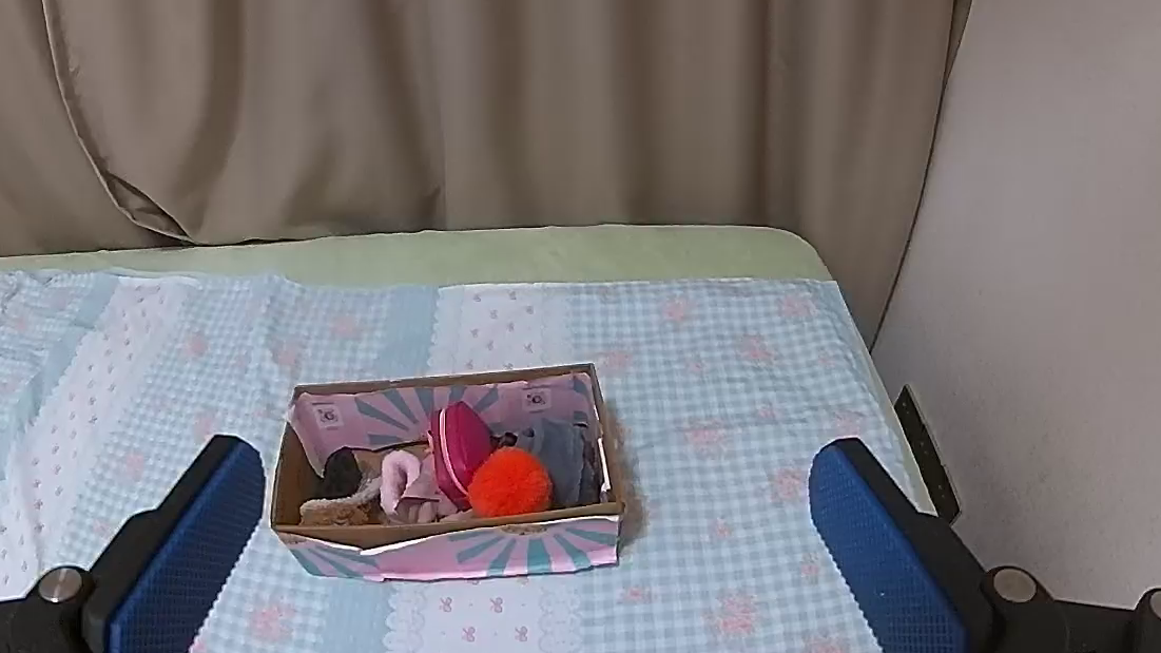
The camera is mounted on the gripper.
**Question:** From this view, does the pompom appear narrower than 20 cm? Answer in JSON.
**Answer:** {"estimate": true}

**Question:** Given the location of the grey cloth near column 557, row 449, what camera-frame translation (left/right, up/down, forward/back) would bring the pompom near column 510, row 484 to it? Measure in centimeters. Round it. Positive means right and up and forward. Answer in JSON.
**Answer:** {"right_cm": 4, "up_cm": 1, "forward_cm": 6}

